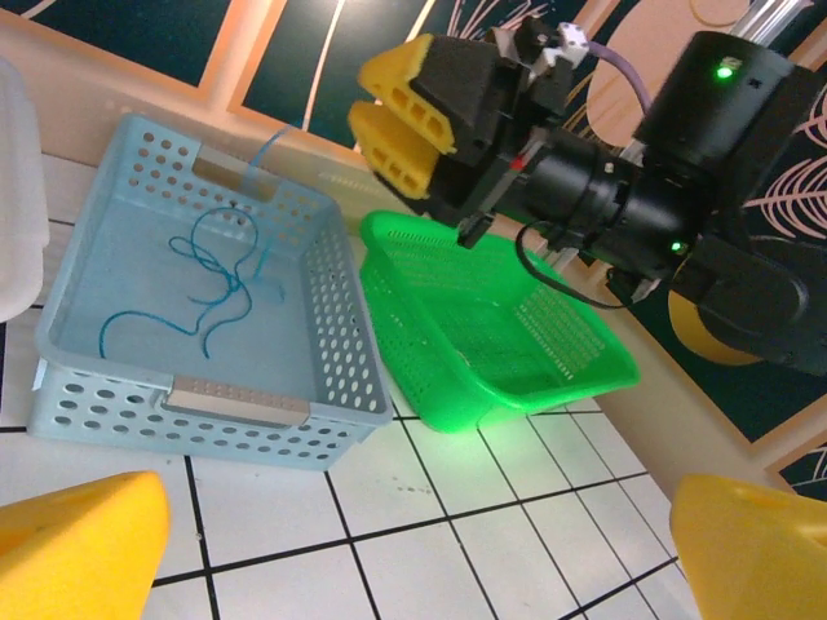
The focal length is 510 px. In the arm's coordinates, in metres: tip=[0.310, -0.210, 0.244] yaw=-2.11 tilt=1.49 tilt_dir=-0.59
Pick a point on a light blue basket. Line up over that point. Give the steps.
Light blue basket: at (176, 403)
Going straight down, the gripper lands: below the image
Offset right in the image ≈ -0.048 m
Offset up in the image ≈ 0.141 m
Image right, in the arm's axes = (cos(yaw), sin(yaw)) = (cos(-2.11), sin(-2.11)) = (-0.513, -0.858)
Image up, in the arm's axes = (-sin(yaw), cos(yaw)) = (0.858, -0.513)
Move = offset right × image right + offset up × image up = -0.048 × (-0.513, -0.858) + 0.141 × (0.858, -0.513) = (0.146, -0.031) m
Goal = tip + move = (0.310, -0.210) + (0.146, -0.031) = (0.456, -0.241) m
Distance to move = √(0.146² + (-0.031)²) = 0.149 m
Lined up before the move (within 0.02 m)? 0.149 ≥ 0.02, so no
